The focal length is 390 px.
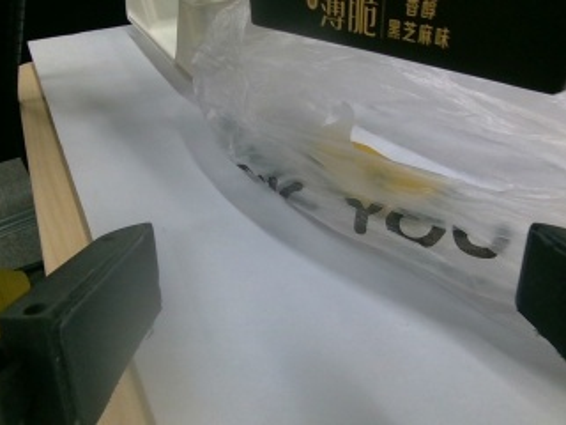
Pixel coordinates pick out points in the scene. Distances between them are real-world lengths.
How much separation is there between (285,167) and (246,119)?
70mm

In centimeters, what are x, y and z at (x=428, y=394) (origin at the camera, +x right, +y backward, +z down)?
(5.7, -14.6, 7.0)

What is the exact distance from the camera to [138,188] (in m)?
0.262

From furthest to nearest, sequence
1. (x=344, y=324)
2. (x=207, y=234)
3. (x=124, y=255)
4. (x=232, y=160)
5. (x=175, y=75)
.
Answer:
(x=175, y=75) > (x=232, y=160) > (x=207, y=234) > (x=344, y=324) > (x=124, y=255)

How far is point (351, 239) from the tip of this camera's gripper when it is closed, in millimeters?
104

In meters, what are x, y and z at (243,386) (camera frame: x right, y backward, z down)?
(-0.016, -0.155, 0.070)

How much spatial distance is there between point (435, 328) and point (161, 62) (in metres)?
0.405

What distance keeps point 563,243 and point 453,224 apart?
8.5 centimetres

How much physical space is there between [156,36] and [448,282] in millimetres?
463

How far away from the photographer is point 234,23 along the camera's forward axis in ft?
0.964

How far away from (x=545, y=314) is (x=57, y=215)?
0.285 metres

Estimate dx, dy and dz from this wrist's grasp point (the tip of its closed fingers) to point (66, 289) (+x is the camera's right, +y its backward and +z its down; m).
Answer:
(-0.051, 0.046, 0.006)

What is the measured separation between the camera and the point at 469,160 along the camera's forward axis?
0.250m

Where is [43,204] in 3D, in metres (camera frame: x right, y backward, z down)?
(-0.172, -0.284, -0.006)

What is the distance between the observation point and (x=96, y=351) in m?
0.068

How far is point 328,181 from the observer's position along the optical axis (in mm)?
201

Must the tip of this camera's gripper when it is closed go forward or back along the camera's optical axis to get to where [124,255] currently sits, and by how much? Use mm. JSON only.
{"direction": "back", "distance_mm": 32}

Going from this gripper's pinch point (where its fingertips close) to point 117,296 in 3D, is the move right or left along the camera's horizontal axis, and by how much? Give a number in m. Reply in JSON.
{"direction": "left", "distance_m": 0.046}

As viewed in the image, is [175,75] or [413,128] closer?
[413,128]

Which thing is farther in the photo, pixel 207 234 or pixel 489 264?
pixel 207 234

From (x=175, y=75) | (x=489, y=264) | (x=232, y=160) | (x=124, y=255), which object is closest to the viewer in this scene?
(x=124, y=255)

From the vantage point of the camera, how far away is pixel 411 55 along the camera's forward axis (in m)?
0.162

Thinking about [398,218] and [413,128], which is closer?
[398,218]

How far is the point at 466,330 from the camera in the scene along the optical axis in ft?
0.541

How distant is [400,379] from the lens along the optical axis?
15.1cm

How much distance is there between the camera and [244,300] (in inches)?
7.35

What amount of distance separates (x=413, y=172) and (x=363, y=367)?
9.7 centimetres
